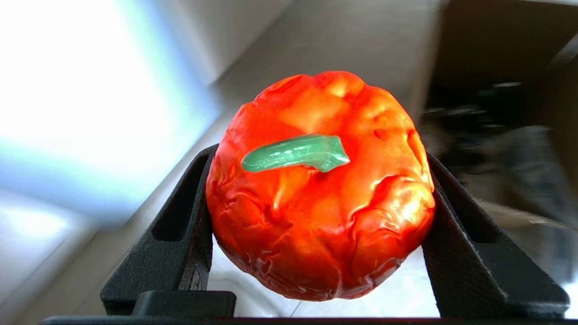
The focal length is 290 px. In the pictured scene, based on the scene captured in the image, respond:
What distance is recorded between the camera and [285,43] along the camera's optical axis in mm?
1417

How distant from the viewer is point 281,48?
55.42 inches

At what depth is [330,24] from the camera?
1445mm

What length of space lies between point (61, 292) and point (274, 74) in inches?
46.13

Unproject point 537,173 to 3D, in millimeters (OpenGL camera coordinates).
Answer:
(647, -27, -752)

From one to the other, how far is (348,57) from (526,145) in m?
0.813

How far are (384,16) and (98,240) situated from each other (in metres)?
1.590

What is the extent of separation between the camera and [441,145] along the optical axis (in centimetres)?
106.2

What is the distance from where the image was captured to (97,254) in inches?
41.68

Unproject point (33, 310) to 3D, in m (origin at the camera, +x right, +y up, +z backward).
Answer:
(-0.879, -0.506, -1.003)

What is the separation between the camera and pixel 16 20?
550 mm

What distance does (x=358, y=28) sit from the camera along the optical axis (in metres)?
1.414

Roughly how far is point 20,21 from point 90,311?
868 millimetres

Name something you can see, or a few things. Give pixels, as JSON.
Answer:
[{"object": "orange pepper", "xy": [320, 190]}]

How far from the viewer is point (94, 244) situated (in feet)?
3.520
